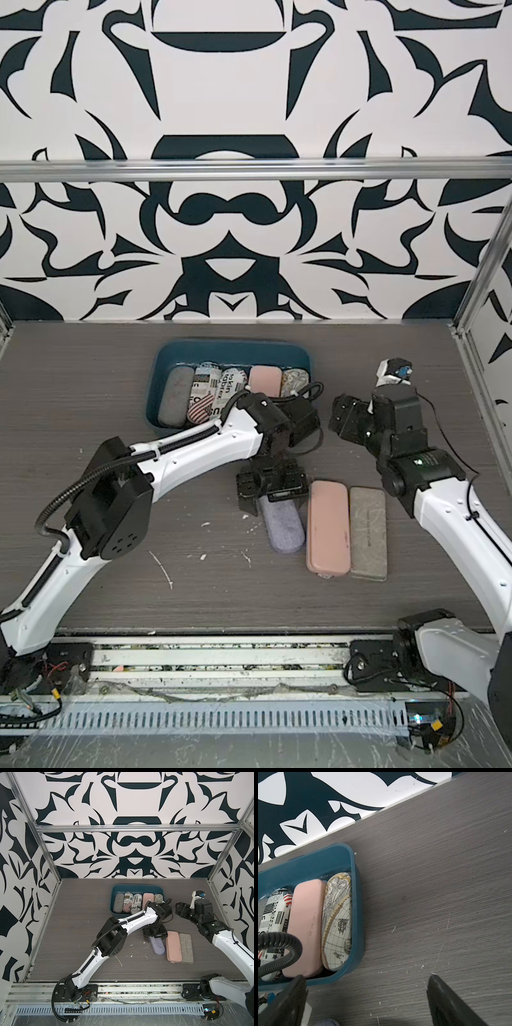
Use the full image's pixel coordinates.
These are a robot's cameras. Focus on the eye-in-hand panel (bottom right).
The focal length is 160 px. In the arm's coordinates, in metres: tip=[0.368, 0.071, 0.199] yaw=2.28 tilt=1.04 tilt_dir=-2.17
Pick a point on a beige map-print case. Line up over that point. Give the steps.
Beige map-print case: at (337, 920)
Spot straight below the gripper: (418, 987)
Gap right in the picture ≈ -0.104 m
Gap up in the picture ≈ 0.086 m
Picture right, in the arm's axes = (cos(yaw), sin(yaw)) = (cos(2.28), sin(2.28)) = (-0.651, 0.759)
Picture up, in the arm's axes = (-sin(yaw), cos(yaw)) = (-0.759, -0.651)
Move = gap right × picture right + gap up × picture up = -0.104 × (-0.651, 0.759) + 0.086 × (-0.759, -0.651) = (0.002, -0.135) m
Goal = tip + move = (0.368, 0.071) + (0.002, -0.135) = (0.370, -0.064) m
Distance to move = √(0.002² + (-0.135)²) = 0.135 m
Lined up before the move (within 0.02 m)? 0.135 ≥ 0.02, so no
